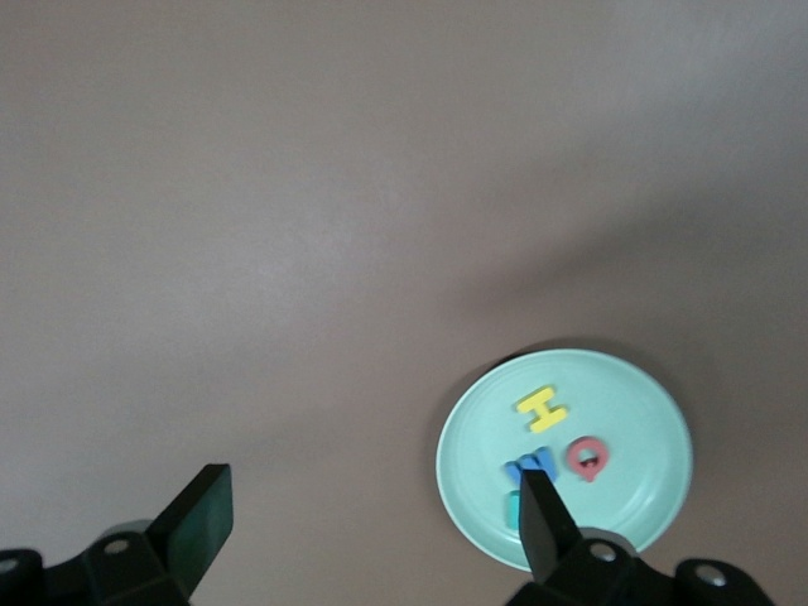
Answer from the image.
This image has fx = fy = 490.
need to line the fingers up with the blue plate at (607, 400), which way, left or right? right
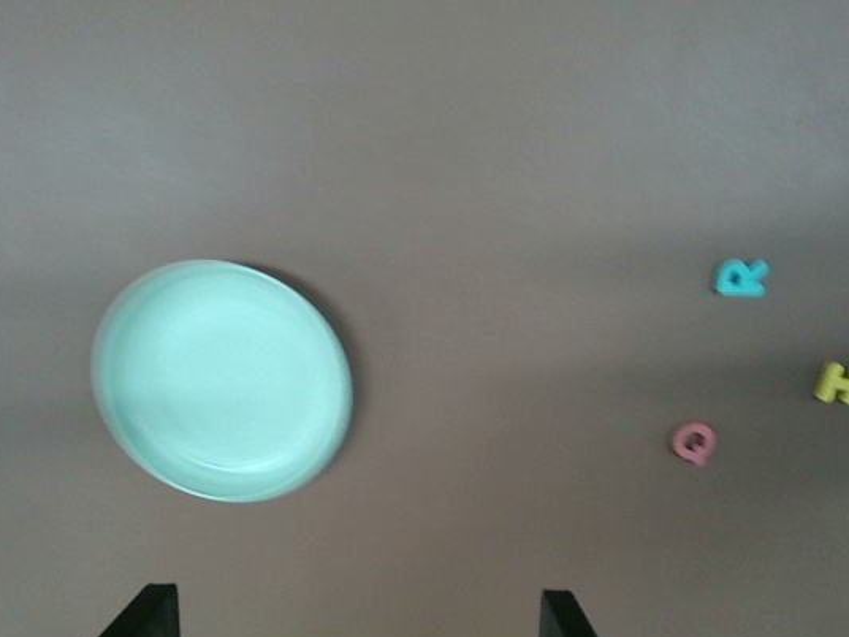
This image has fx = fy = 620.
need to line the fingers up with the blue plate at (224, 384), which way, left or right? left
